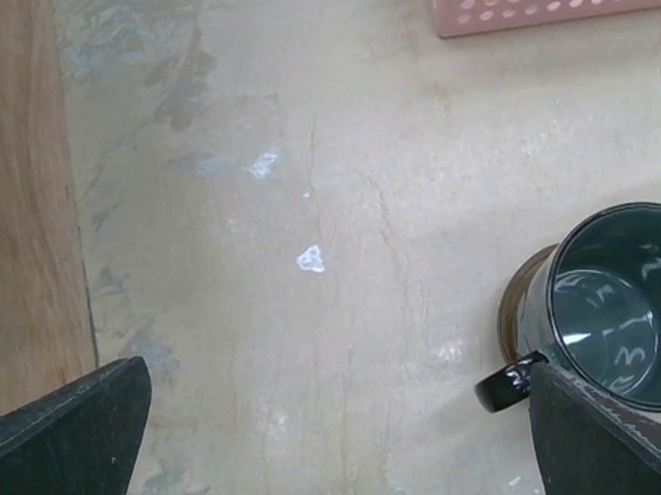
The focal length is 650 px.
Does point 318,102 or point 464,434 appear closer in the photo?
point 464,434

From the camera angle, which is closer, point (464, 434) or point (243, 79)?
point (464, 434)

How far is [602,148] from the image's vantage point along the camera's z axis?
404mm

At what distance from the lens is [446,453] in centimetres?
35.8

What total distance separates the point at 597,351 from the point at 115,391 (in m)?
0.28

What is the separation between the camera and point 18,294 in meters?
0.38

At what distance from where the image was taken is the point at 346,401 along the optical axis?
0.37 m

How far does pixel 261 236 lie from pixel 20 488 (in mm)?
307

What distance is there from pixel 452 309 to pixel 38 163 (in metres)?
0.27

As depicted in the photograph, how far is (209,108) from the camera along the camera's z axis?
0.42m

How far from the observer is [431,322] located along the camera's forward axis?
37.9 cm

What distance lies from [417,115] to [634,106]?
0.469ft

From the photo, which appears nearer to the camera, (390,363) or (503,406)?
(503,406)

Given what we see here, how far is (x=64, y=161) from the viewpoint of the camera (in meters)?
0.41

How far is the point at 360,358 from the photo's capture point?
37.5cm

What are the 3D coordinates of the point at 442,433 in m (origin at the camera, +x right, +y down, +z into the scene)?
(0.064, 0.106, 0.361)

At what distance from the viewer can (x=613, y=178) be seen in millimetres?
398

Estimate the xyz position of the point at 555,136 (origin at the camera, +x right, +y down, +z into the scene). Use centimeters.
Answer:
(14.6, -7.1, 40.8)

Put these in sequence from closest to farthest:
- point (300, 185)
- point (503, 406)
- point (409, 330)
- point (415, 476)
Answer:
1. point (503, 406)
2. point (415, 476)
3. point (409, 330)
4. point (300, 185)

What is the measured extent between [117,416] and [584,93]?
378 mm

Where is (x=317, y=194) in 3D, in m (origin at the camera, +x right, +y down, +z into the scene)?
(-0.007, -0.033, 0.405)

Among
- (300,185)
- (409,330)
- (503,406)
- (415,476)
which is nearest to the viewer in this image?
(503,406)

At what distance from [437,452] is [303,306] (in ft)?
0.38
